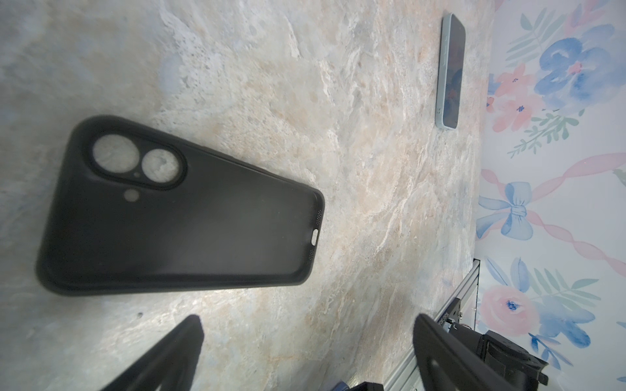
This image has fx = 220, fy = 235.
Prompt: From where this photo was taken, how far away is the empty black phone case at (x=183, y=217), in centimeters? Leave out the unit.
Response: 12.3

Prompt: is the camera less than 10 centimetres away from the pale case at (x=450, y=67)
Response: no

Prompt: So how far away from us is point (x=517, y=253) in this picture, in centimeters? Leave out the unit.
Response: 58.2

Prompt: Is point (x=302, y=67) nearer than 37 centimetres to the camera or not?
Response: yes

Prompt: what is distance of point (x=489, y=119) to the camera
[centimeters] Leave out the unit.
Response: 58.7

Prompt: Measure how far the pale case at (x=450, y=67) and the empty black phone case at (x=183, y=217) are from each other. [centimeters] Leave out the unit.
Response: 40.6

